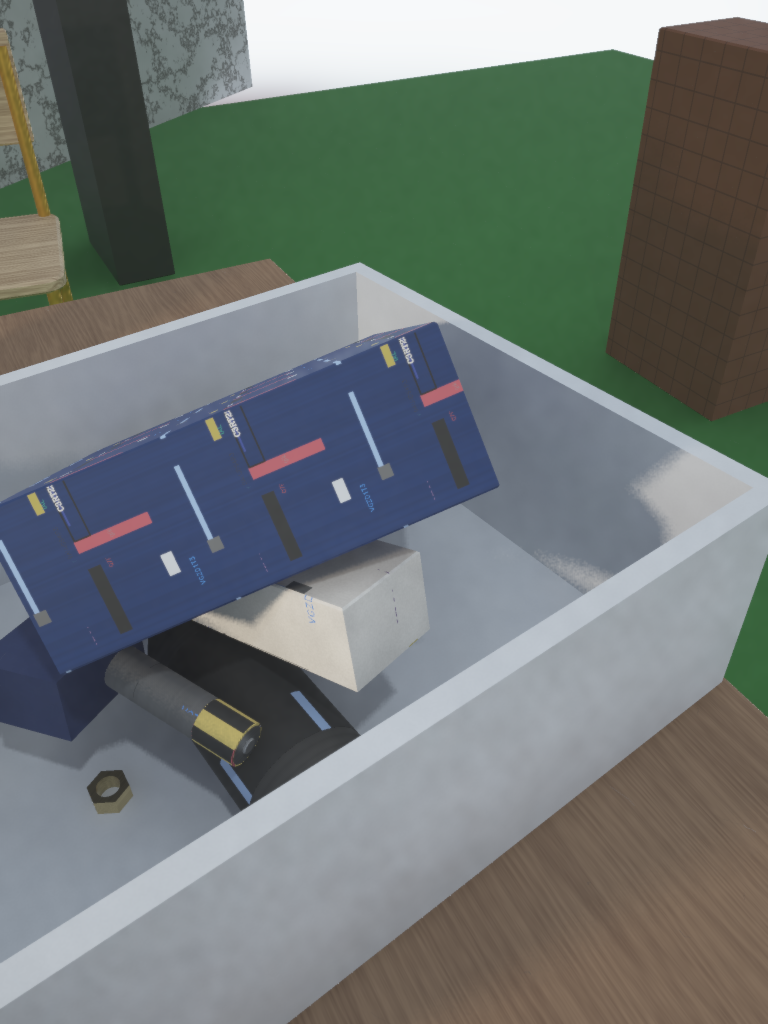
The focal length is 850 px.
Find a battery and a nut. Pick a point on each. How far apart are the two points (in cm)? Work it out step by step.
Battery: at (183, 705), depth ≈ 32.6 cm
Nut: at (107, 783), depth ≈ 37.6 cm
Gap across the image ≈ 6.4 cm
Depth gap = 37.6 - 32.6 = 5.0 cm
Straight-line distance = √(gap across the image² + depth gap²) = √(6.4² + 5.0²) = 8.1 cm
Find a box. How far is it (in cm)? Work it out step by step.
Location: (242, 494)
Edge pixels: (15, 590), (465, 396)
Size in the image = √((465 - 15)² + (590 - 396)²) = 490 px
Real size ≈ 16.9 cm
Distance = focal length × real size / size in the image = 850 × 16.9 / 490 = 29.3 cm
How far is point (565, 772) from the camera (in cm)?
35.2
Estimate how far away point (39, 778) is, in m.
0.383
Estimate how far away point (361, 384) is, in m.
0.293
